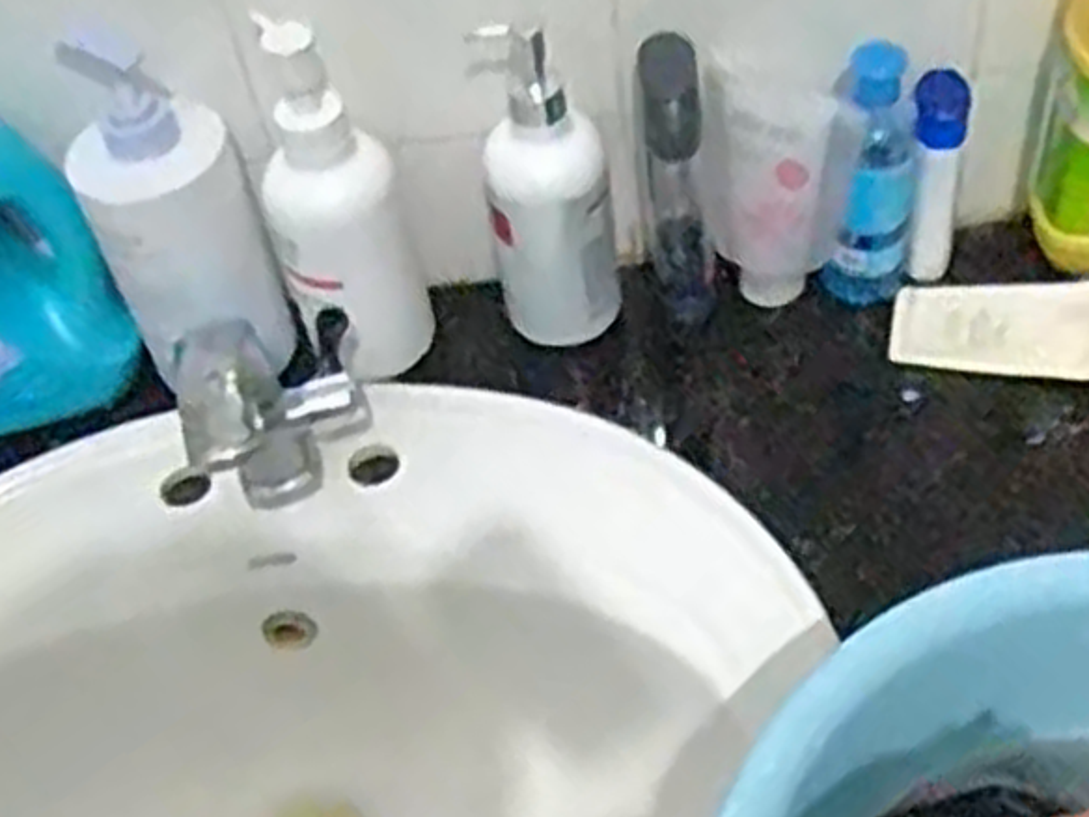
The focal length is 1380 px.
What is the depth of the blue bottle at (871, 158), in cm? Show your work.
Opposite edges: (885, 40), (861, 307)
True span ≈ 14.6 cm
Apparent span = √((885 - 861)² + (307 - 40)²) = 268 px
Distance from the camera = focal length × true span / apparent span = 1380 × 14.6 / 268 = 75.2 cm
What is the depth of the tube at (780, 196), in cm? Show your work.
Opposite edges: (780, 67), (772, 309)
True span ≈ 13.5 cm
Apparent span = √((780 - 772)² + (309 - 67)²) = 242 px
Distance from the camera = focal length × true span / apparent span = 1380 × 13.5 / 242 = 77.0 cm
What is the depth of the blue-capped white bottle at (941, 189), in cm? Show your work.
Opposite edges: (943, 67), (935, 282)
True span ≈ 11.8 cm
Apparent span = √((943 - 935)² + (282 - 67)²) = 215 px
Distance from the camera = focal length × true span / apparent span = 1380 × 11.8 / 215 = 75.7 cm
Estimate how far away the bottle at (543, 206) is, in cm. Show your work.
Opposite edges: (527, 27), (567, 347)
True span ≈ 17.5 cm
Apparent span = √((567 - 527)² + (347 - 27)²) = 322 px
Distance from the camera = focal length × true span / apparent span = 1380 × 17.5 / 322 = 75.0 cm
